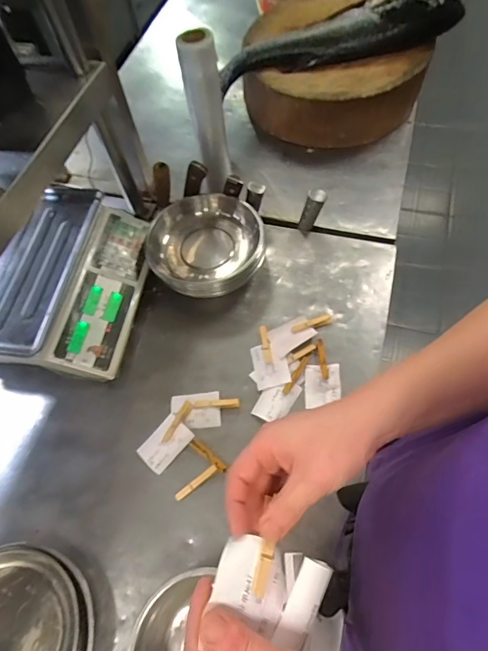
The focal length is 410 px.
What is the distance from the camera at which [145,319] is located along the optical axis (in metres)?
0.746

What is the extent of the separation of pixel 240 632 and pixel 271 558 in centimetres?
5.0

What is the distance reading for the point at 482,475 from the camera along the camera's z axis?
258 millimetres

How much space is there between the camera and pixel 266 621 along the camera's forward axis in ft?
0.933

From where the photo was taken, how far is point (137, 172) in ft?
2.735

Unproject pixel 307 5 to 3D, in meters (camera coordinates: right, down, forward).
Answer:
(0.160, -0.808, 1.034)

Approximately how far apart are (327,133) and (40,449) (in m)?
0.824

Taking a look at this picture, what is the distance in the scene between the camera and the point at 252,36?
1010mm

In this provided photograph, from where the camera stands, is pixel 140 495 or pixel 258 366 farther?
pixel 258 366

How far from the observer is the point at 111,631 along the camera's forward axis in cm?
52.0

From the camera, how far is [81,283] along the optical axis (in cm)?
69.1

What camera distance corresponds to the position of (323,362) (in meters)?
0.679

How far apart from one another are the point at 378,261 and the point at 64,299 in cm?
55.3

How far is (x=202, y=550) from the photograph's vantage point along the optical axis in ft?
1.842

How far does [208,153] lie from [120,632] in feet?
2.595

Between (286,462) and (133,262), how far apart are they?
21.32 inches

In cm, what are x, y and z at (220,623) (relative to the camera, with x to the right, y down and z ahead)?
(-1.5, 19.2, 26.3)

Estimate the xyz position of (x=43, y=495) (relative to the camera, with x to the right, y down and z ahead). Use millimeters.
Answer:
(-297, 253, 606)

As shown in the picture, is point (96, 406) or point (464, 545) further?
point (96, 406)

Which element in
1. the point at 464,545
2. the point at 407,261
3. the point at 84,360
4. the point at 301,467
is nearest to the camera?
the point at 464,545

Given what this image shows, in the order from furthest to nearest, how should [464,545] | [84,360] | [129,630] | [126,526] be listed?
[84,360] > [126,526] > [129,630] > [464,545]

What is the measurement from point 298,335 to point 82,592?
0.479 m

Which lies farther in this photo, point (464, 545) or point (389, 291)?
point (389, 291)
